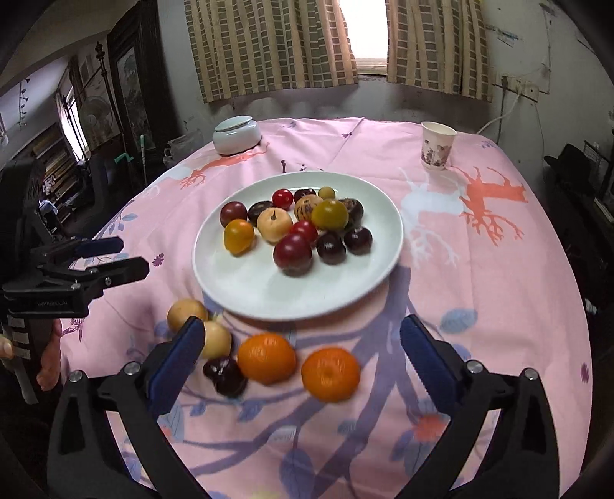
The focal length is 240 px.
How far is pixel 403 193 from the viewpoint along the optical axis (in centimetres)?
34.6

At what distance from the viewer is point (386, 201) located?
0.938ft

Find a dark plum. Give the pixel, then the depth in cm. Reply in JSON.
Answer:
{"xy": [226, 375], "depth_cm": 16.6}

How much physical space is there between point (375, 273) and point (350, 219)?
0.274 ft

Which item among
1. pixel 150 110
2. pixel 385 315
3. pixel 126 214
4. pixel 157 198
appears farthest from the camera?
pixel 150 110

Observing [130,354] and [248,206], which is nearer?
[130,354]

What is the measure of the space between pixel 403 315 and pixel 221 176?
45.2cm

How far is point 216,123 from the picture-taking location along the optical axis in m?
1.337

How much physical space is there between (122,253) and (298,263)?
1.149ft

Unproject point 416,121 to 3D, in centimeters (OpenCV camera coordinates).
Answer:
(54.2, -62.3, 91.8)

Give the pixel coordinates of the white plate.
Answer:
(345, 291)

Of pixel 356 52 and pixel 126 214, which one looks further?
pixel 356 52

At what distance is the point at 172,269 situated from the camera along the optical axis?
0.296 meters

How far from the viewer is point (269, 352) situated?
16.5 centimetres

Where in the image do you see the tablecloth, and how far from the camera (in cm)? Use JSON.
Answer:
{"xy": [480, 288], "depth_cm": 20.2}

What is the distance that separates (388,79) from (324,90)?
361mm

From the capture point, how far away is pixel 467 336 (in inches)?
6.80

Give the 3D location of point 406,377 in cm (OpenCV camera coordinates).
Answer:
(8.5, 10.5, 16.2)

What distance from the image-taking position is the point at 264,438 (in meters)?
0.143

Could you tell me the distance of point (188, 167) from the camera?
56.7cm
